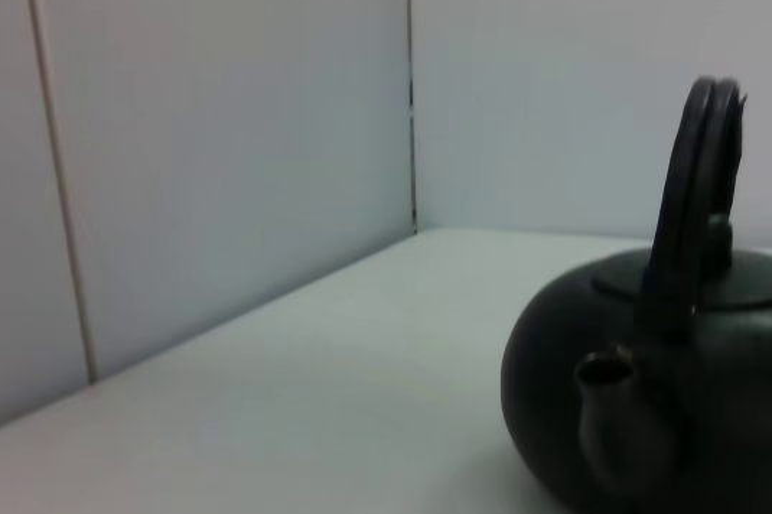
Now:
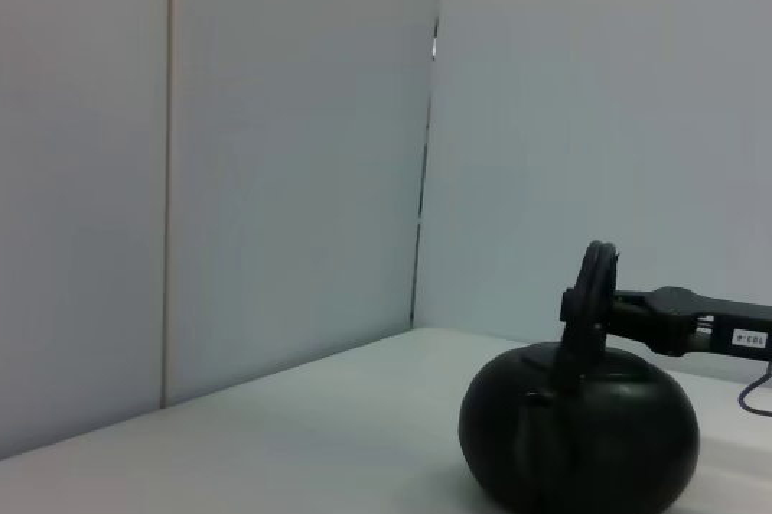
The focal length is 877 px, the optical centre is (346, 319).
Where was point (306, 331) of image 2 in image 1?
[279, 254]
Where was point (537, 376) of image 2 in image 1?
[619, 311]
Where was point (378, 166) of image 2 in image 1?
[351, 28]
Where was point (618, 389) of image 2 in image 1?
[755, 322]
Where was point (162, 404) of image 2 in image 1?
[90, 379]
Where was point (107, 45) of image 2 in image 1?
out of view
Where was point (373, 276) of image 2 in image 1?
[359, 173]
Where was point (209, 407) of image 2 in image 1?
[149, 377]
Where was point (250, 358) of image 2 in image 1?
[205, 300]
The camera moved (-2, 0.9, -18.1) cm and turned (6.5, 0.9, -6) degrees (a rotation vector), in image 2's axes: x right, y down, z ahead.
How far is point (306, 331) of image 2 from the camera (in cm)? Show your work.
Same point in image 1: (279, 254)
Lens distortion: small
Without the rotation = (279, 254) rotated by (-6.5, -0.9, 6) degrees = (267, 346)
Parallax in x = 267 − 306 = -39 px
Pixels from centre = 267 − 346 = -79 px
Depth = (focal length × move right − pixels from centre × move ahead) ÷ parallax = (877 × (-2) − (-79) × (-18.1)) ÷ (-39) = (-1754 − 1429.9) ÷ (-39) = -3183.9 ÷ (-39) = 81.6 cm
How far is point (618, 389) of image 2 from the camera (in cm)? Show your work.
Same point in image 1: (755, 322)
Lens distortion: small
Without the rotation = (755, 322) rotated by (-6.5, -0.9, 6) degrees = (734, 464)
Parallax in x = 734 − 618 = 116 px
Pixels from centre = 734 − 346 = 388 px
Depth = (focal length × move right − pixels from centre × move ahead) ÷ parallax = (877 × (-2) − 388 × (-18.1)) ÷ 116 = (-1754 − (-7022.8)) ÷ 116 = 5268.8 ÷ 116 = 45.4 cm
